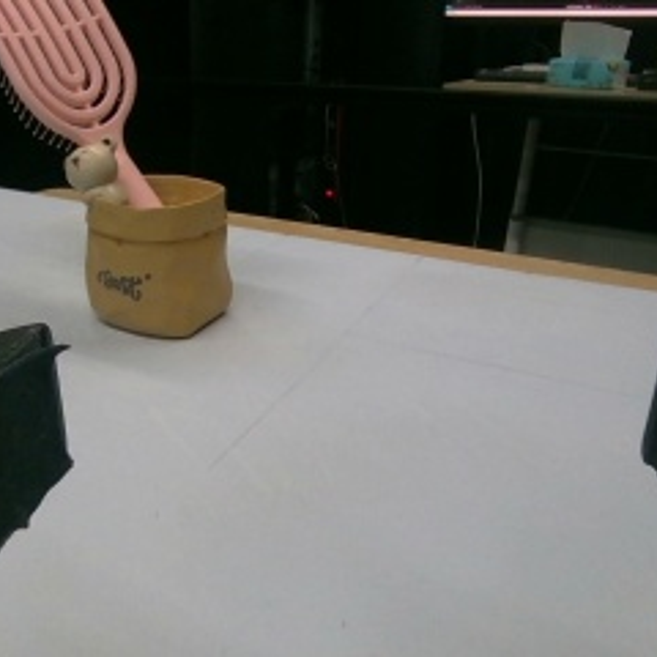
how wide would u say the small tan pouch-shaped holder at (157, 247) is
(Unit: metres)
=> 0.076
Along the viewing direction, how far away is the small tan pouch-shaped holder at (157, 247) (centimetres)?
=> 31.1
